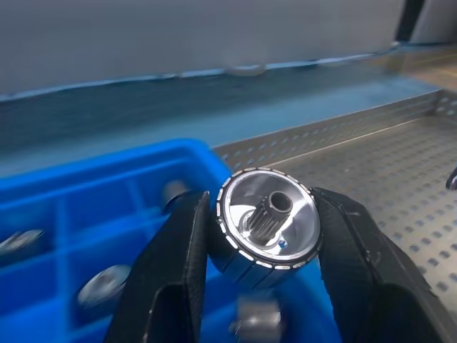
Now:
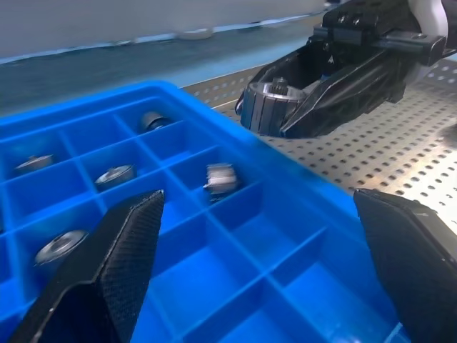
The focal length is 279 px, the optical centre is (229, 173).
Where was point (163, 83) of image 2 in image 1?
[195, 145]
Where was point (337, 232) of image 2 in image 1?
out of view
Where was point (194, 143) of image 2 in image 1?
hidden
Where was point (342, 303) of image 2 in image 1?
out of view
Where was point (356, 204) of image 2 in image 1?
on the gripper
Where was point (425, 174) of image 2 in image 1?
out of view
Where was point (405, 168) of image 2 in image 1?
out of view
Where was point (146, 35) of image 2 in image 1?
[194, 70]
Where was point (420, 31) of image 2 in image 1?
out of view
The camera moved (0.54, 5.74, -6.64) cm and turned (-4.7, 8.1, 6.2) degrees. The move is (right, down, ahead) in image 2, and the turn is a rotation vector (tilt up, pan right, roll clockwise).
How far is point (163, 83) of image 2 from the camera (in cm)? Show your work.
Match in image 1: (195, 145)
Lens distortion: small
Corrected for the turn = (195, 145) rotated by (4.7, -8.1, -6.2) degrees = (149, 127)
Shift in y = 127 - 83 = 44 px
Pixels from centre = 127 - 173 = -46 px
Depth = (focal length * move down - pixels from centre * move ahead) / shift = (279 * 5.74 - (-46) * (-6.64)) / 44 = (1601.46 - 305.44) / 44 = 1296.02 / 44 = 29.5 cm
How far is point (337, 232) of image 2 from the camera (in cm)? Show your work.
Match in image 1: out of view, so can't triangulate
Estimated depth: about 15.9 cm
